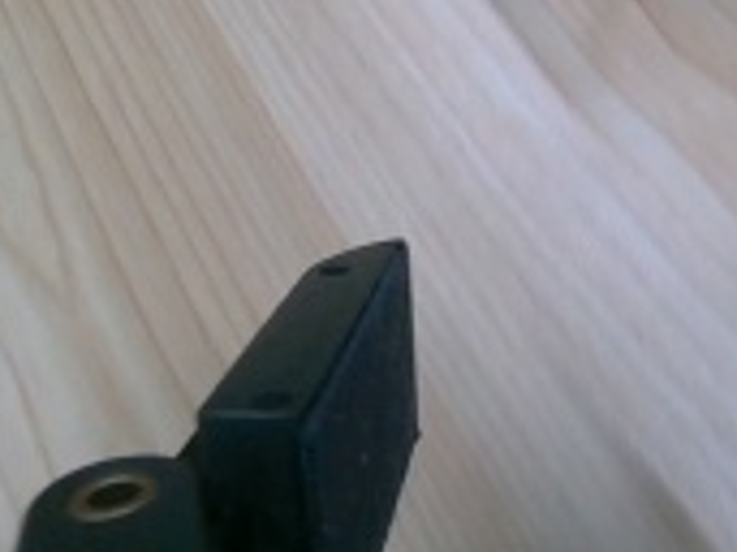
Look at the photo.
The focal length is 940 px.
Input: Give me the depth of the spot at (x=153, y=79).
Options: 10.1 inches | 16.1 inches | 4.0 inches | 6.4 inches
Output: 6.4 inches
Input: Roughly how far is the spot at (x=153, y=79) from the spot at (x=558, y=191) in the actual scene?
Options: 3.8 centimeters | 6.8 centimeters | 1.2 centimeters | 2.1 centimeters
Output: 6.8 centimeters
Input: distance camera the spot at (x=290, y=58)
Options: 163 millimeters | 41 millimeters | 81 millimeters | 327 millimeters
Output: 163 millimeters
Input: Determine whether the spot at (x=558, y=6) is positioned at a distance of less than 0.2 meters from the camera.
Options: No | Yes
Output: Yes
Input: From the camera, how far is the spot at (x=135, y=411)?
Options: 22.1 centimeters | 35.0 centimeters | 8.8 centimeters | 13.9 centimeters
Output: 13.9 centimeters
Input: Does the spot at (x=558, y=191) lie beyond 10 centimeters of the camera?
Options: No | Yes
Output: Yes
